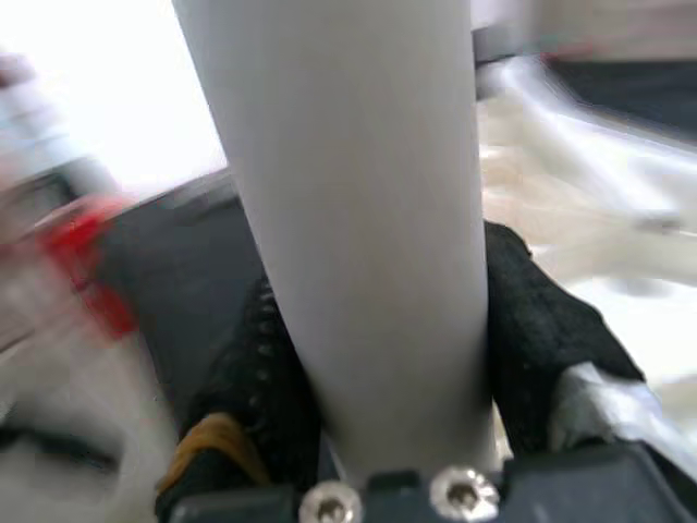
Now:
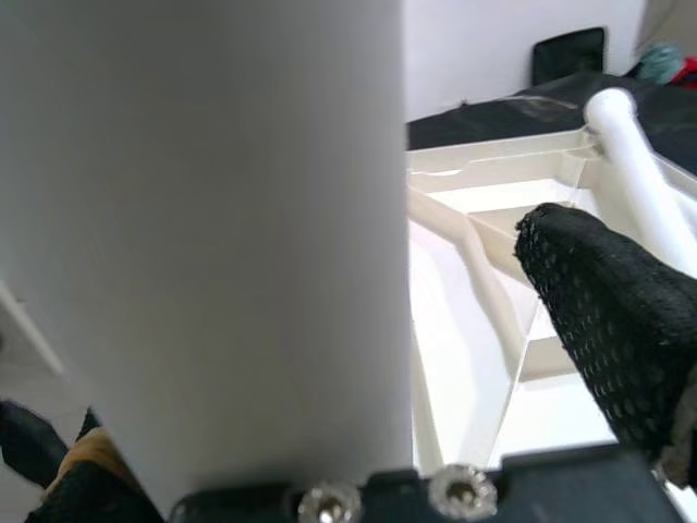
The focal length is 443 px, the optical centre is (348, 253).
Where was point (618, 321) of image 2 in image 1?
on the gripper
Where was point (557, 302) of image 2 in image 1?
on the gripper
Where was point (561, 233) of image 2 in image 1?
on the gripper
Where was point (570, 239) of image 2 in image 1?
on the gripper
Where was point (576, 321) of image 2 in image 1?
on the gripper
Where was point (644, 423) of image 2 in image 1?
on the gripper
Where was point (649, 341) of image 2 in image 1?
on the gripper
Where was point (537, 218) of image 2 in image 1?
on the gripper
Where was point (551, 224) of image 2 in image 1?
on the gripper
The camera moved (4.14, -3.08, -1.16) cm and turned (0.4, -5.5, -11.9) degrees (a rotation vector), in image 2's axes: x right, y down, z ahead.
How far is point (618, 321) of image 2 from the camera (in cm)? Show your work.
In image 1: it moves with the camera, so can't triangulate
Estimated depth ~ 6.8 cm
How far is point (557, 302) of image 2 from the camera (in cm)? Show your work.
In image 1: it moves with the camera, so can't triangulate
Estimated depth ~ 8.5 cm
